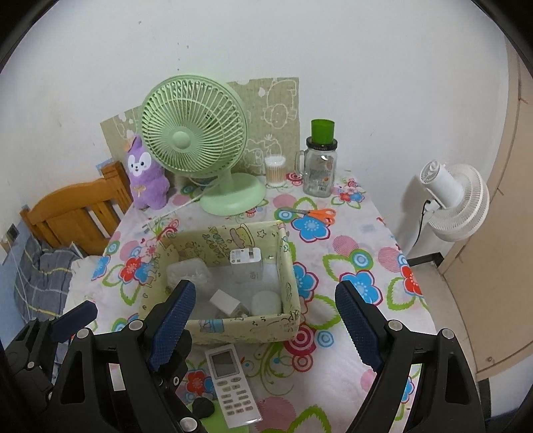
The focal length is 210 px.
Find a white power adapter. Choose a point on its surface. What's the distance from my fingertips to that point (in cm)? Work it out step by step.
Where the fingertips would meet: at (266, 284), depth ≈ 12.9 cm
White power adapter: at (247, 265), depth ≈ 30.1 cm
Forward = object depth − fingertip depth = 30.1 − 12.9 = 17.2 cm
Right of the fingertips ≈ -2.8 cm
Down from the fingertips ≈ 1.9 cm
Straight-line distance = √(forward² + right² + down²) = √(17.2² + (-2.8)² + 1.9²) = 17.5 cm
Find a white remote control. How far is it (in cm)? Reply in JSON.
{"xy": [236, 399], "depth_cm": 18.7}
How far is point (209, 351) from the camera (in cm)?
24.3
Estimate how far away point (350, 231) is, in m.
0.41
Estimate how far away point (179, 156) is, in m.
0.34
